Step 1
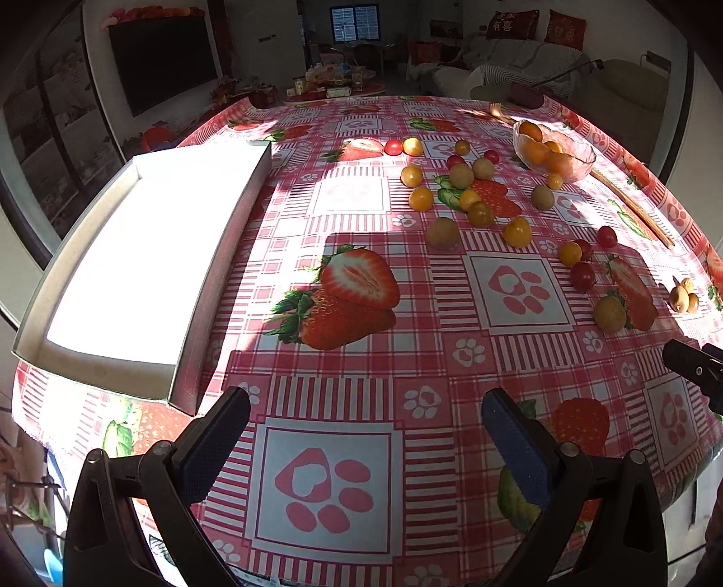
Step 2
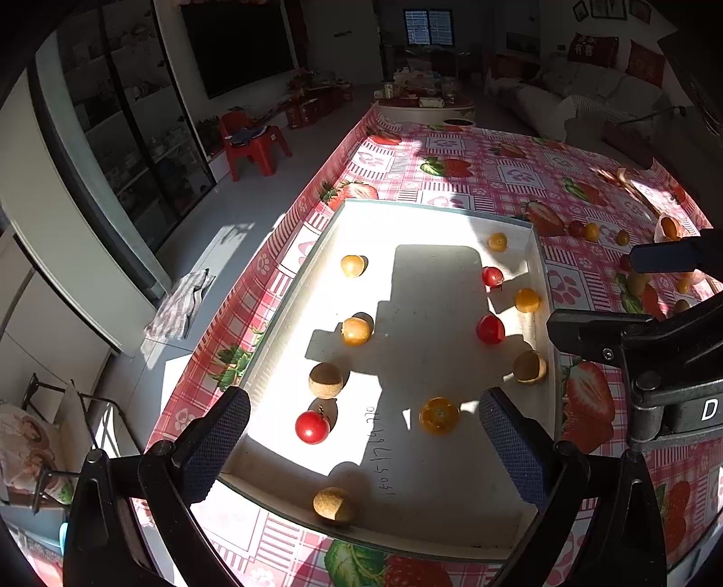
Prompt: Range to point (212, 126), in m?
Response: 1.533 m

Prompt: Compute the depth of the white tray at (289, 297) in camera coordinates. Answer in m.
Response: 0.218 m

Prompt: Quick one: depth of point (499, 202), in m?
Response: 0.323 m

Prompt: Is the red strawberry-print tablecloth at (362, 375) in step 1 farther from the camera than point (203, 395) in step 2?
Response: no

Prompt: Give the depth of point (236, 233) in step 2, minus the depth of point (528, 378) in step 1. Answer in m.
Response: 1.233 m

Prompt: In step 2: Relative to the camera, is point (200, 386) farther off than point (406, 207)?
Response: no

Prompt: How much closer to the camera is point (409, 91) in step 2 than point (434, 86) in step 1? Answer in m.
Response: 0.499 m

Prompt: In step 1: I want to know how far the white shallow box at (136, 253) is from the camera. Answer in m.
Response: 0.229 m

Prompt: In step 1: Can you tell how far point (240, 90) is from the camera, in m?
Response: 2.516 m

